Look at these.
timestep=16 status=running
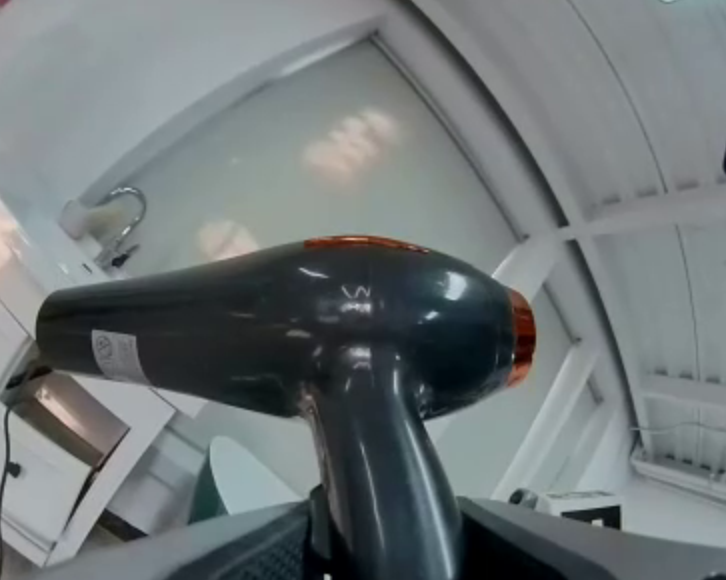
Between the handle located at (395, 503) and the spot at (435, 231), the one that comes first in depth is the handle located at (395, 503).
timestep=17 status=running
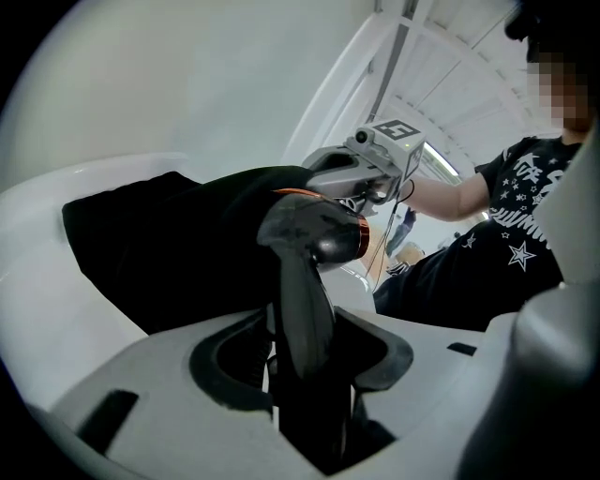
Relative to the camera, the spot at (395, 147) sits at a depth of 14 centimeters.
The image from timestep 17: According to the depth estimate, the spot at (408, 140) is 14 centimeters from the camera.
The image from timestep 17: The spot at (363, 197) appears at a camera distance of 18 centimeters.
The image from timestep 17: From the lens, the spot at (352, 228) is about 12 centimeters away.
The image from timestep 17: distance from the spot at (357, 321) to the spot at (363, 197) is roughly 16 centimeters
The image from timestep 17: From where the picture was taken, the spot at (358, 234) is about 12 centimeters away.
